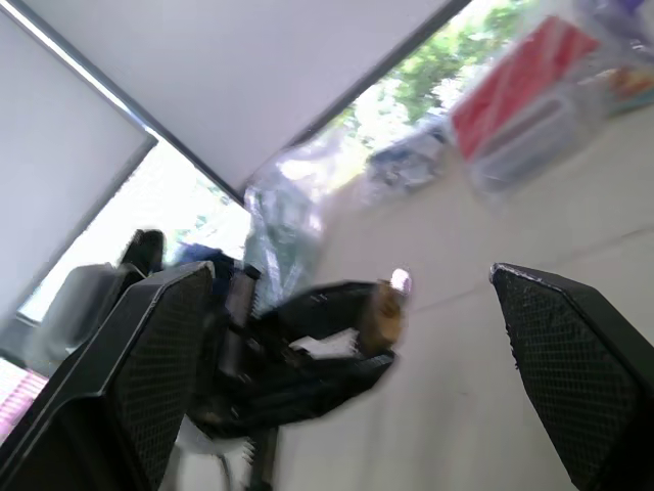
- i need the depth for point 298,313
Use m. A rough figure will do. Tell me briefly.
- Along the camera's viewing axis, point 298,313 is 0.18 m out.
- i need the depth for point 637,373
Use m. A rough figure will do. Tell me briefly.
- Along the camera's viewing axis, point 637,373 is 0.06 m out.
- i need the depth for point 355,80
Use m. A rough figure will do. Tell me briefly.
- Along the camera's viewing axis, point 355,80 is 0.80 m out.
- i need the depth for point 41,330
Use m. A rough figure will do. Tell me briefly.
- Along the camera's viewing axis, point 41,330 is 0.14 m out.
